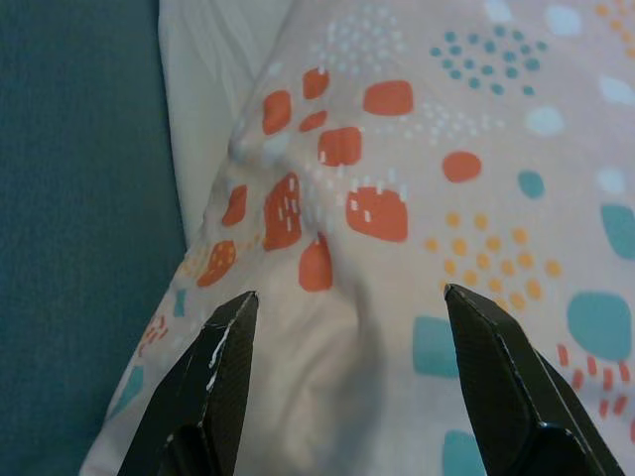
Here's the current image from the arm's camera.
- the spot at (50, 455)/the spot at (609, 457) farther from lens: the spot at (50, 455)
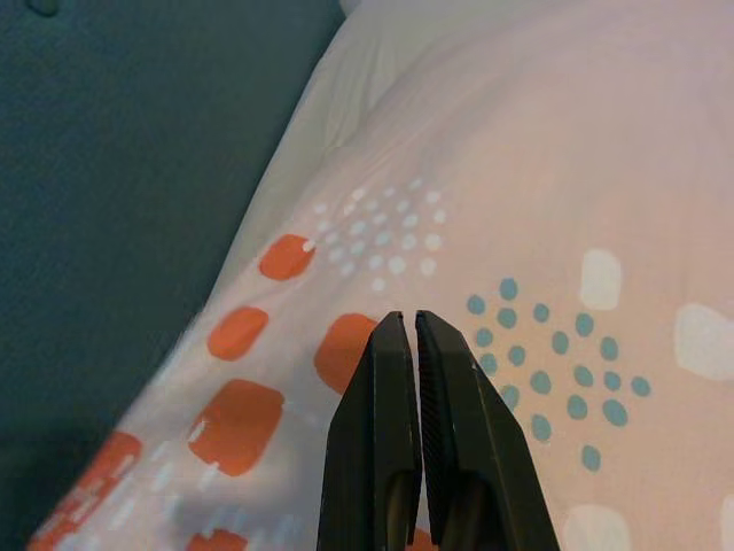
- the spot at (553, 268)/the spot at (173, 176) farther from lens: the spot at (173, 176)
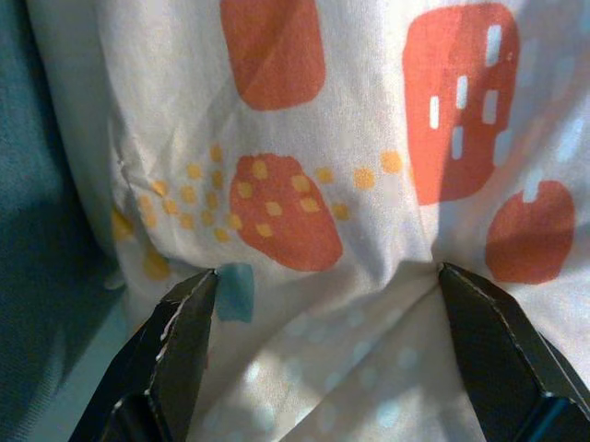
- the spot at (112, 376)/the spot at (446, 302) farther from lens: the spot at (446, 302)
